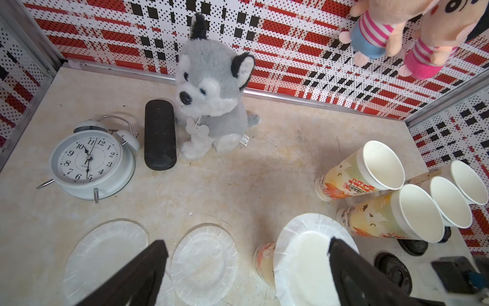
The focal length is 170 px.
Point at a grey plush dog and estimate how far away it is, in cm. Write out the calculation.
Location: (213, 77)
Edges: (177, 87), (248, 81)
Size in pixels = √((248 − 177)² + (87 − 81)²) = 71 px
Physical size ≈ 11.2 cm
Depth = focal length × physical size ÷ size in pixels = 170 × 11.2 ÷ 71 = 26.8 cm
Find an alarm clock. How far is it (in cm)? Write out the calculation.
Location: (92, 161)
Edges: (81, 198), (99, 119)
Size in pixels = √((99 − 81)² + (198 − 119)²) = 81 px
Physical size ≈ 14.0 cm
Depth = focal length × physical size ÷ size in pixels = 170 × 14.0 ÷ 81 = 29.4 cm
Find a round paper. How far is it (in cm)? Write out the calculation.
Location: (204, 262)
Edges: (171, 265), (237, 265)
Size in pixels = 237 − 171 = 66 px
Physical size ≈ 12.0 cm
Depth = focal length × physical size ÷ size in pixels = 170 × 12.0 ÷ 66 = 30.9 cm
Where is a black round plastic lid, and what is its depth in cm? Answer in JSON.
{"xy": [388, 263], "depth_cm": 39.9}
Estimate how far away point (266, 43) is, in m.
0.450
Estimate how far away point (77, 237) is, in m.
0.289
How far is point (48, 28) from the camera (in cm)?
37.7
